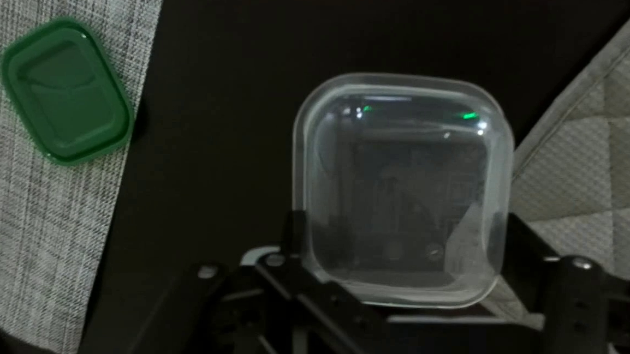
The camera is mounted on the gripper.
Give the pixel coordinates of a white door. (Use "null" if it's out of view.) null
what is distance of the lid to the camera
I need it in mm. Roughly is fine. (Use "null" if it's out of view.) 290
pot holder visible? yes
Tell me how far into the scene the placemat located at (36,228) sits, measured from the camera. I need it in mm. Roughly is fine. (Use "null" if it's out of view.) 340
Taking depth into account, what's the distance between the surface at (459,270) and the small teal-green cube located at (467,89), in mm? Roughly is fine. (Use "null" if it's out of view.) null
Is the surface at (469,105) farther from the camera than the surface at (108,336), or is it the other way around? surface at (108,336)
